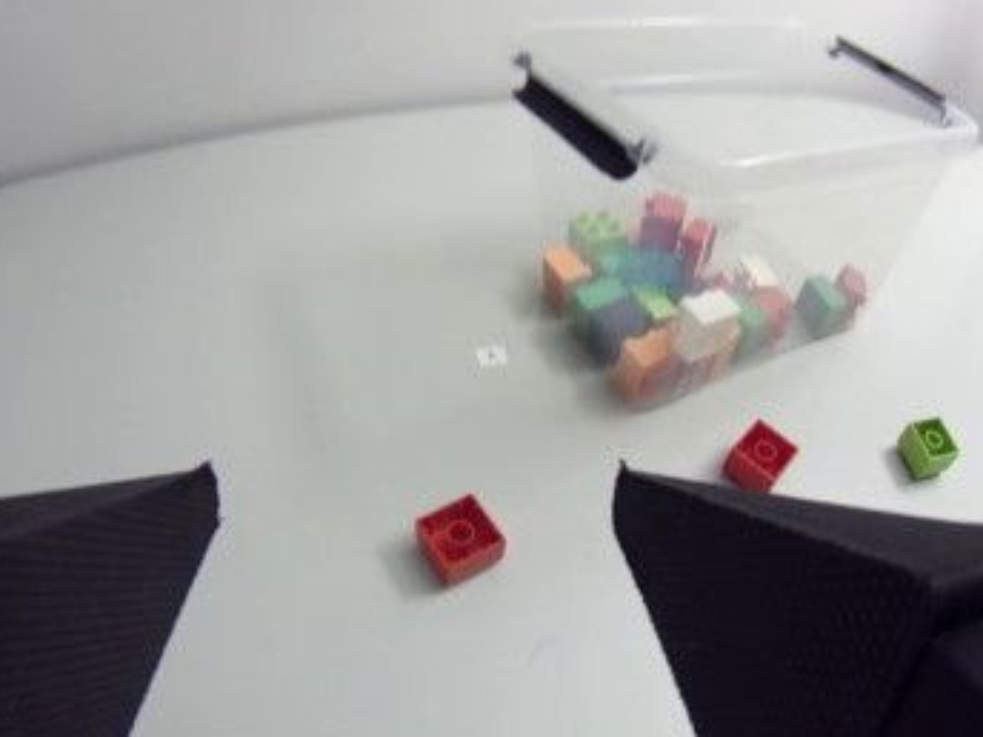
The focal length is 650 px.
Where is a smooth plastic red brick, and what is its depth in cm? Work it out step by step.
Position in the image: (455, 532)
Opposite edges: (427, 556), (494, 522)
Apparent size = sqrt((494 - 427)**2 + (556 - 522)**2) = 75 px
Actual size ~ 3.6 cm
Distance = focal length * actual size / apparent size = 650 * 3.6 / 75 = 31.2 cm
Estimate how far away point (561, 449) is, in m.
0.350
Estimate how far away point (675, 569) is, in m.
0.083
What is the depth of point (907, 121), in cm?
34.3
